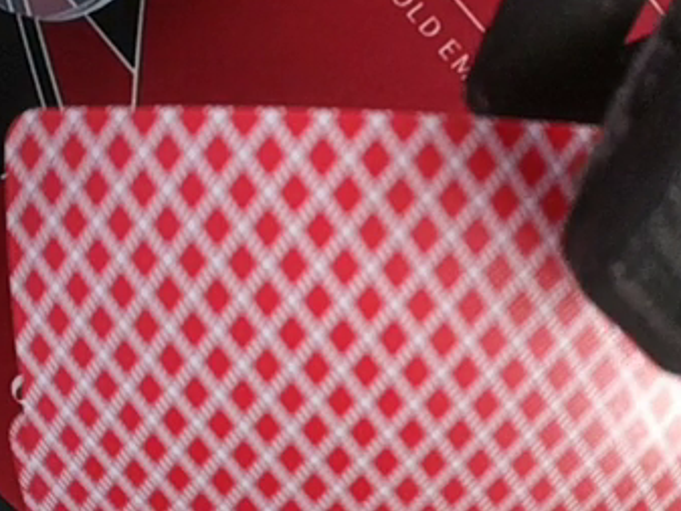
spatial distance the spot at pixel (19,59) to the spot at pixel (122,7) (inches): 1.3
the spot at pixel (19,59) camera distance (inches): 6.8
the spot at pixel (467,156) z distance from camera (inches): 2.0
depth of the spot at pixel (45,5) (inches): 6.5
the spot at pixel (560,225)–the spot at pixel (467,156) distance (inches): 0.4
